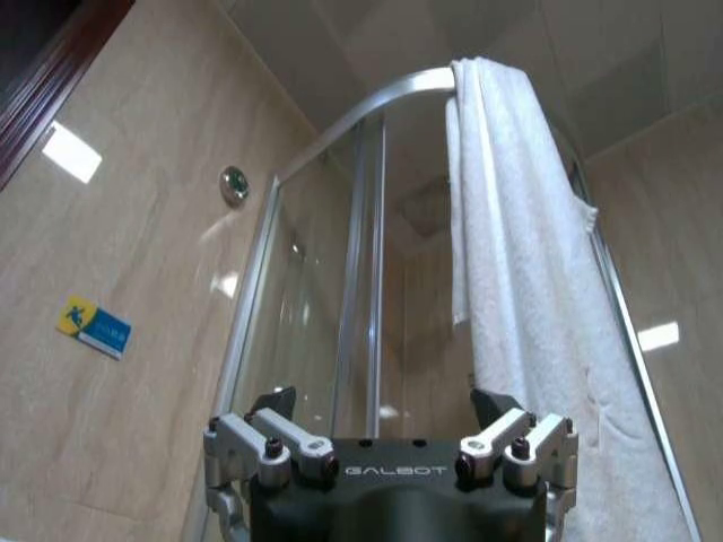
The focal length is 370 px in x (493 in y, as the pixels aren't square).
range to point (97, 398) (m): 0.702
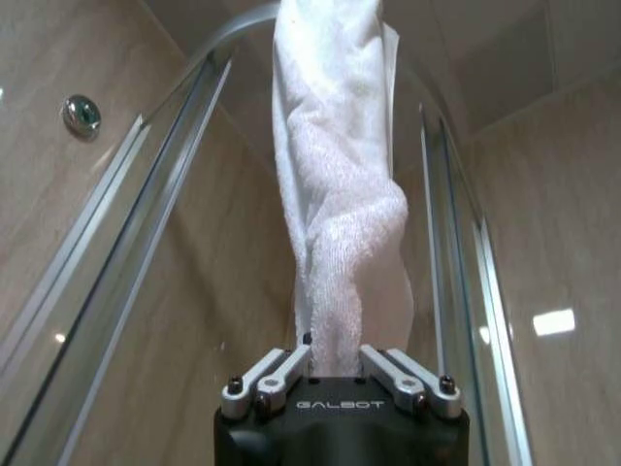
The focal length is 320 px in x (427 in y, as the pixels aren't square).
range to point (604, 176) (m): 0.941
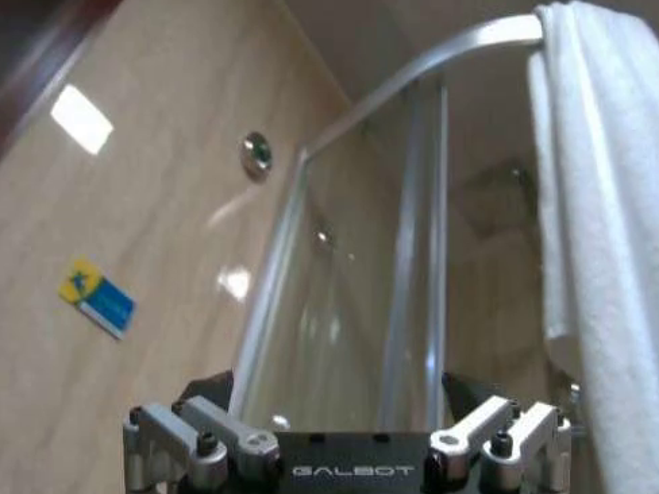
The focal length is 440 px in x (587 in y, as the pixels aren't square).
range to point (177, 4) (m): 1.037
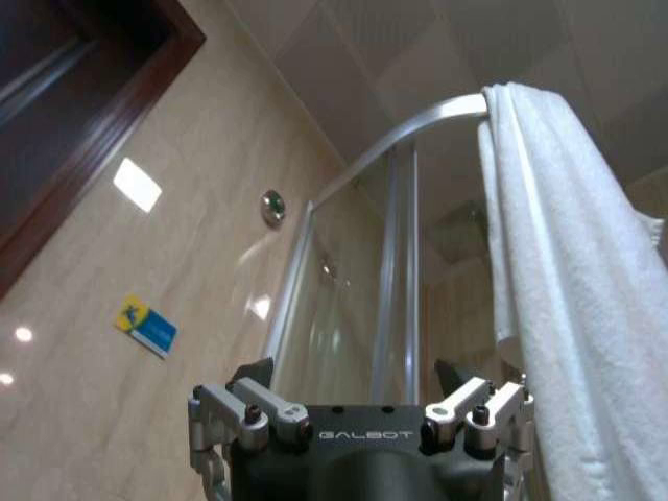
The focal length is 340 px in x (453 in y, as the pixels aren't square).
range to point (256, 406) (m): 0.127
